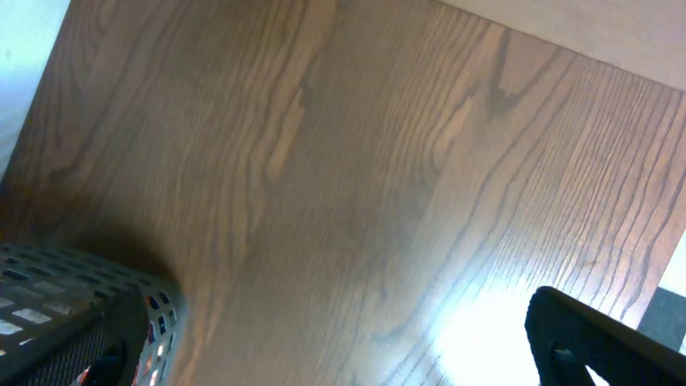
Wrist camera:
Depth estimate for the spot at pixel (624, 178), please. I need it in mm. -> Approximately 390 millimetres.
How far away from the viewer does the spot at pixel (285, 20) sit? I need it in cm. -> Approximately 42.7 centimetres.
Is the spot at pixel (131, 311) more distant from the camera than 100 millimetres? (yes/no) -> No.
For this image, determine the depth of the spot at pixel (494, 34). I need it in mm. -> Approximately 403 millimetres.
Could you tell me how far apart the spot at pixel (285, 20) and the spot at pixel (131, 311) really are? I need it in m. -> Approximately 0.421 metres.
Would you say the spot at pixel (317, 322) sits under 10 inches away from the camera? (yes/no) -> No.
